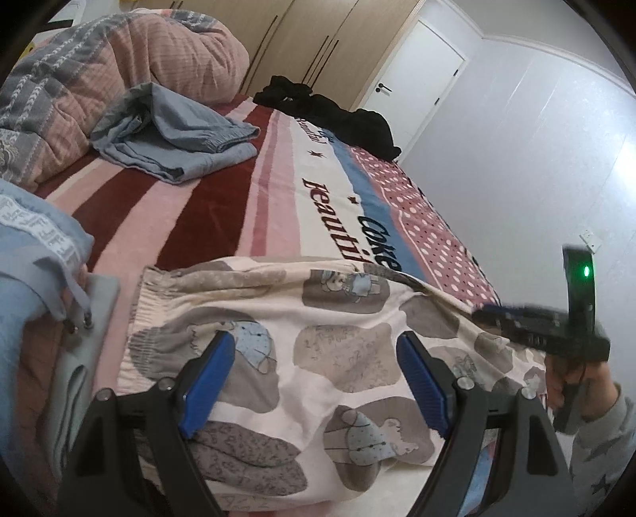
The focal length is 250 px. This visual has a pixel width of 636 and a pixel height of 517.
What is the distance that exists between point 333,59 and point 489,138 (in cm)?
149.1

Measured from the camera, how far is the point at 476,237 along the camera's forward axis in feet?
5.477

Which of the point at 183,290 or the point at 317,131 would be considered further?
the point at 317,131

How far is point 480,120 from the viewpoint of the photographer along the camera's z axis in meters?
1.615

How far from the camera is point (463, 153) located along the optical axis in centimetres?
183.3

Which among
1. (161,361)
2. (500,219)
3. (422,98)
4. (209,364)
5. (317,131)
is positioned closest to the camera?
(209,364)

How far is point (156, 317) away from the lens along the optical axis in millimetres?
133

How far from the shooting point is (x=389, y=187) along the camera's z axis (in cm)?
67.4

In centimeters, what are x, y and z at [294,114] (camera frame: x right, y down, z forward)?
(-8.9, -63.0, 85.8)

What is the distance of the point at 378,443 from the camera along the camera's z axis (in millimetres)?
127

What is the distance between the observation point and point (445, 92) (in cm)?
197.0

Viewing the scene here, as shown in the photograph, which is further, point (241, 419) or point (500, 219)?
point (500, 219)

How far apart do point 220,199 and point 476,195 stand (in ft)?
6.960

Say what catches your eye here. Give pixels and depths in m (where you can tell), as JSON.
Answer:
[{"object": "light-blue garment", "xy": [32, 278]}, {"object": "pink quilt", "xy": [119, 72]}, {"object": "black garment", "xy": [338, 110], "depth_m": 0.874}]

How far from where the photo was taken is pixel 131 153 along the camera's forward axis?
270 mm

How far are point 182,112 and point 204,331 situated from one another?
15.30 inches

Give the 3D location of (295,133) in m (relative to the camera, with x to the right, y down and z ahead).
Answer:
(-0.065, -0.413, 0.669)

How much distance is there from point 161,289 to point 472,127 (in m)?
2.643
